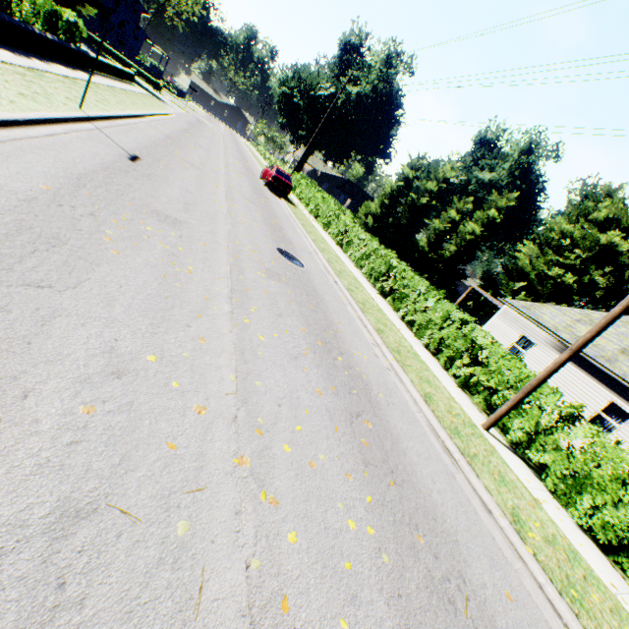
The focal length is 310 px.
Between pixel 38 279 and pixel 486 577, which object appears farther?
pixel 486 577

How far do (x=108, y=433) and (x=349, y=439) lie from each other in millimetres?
2866

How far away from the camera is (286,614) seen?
2182 millimetres

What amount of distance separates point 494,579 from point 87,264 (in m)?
6.29

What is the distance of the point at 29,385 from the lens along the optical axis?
238cm

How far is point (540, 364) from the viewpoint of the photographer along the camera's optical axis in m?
16.5

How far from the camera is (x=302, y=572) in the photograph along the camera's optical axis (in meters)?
2.48

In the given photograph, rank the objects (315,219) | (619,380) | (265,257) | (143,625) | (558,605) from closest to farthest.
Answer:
1. (143,625)
2. (558,605)
3. (265,257)
4. (619,380)
5. (315,219)

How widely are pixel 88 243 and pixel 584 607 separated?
831cm

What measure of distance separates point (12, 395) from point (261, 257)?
6747mm

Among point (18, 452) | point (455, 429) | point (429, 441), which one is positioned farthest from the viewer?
point (455, 429)

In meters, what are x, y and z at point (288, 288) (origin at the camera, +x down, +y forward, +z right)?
(-0.65, 7.82, -0.65)

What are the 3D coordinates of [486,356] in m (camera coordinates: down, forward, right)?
(1.36, 10.23, 5.61)

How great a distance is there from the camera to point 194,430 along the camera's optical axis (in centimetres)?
292

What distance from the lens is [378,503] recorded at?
11.9ft

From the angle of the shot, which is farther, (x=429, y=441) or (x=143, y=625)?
(x=429, y=441)

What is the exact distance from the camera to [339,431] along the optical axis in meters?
4.27

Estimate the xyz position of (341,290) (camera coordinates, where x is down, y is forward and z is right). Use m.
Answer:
(-0.85, 11.13, 0.96)

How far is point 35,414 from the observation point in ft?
7.39

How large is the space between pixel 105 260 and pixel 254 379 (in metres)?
2.56

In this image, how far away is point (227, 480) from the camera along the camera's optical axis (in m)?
2.72

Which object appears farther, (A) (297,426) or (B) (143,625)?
(A) (297,426)

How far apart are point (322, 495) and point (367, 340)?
5.38 meters
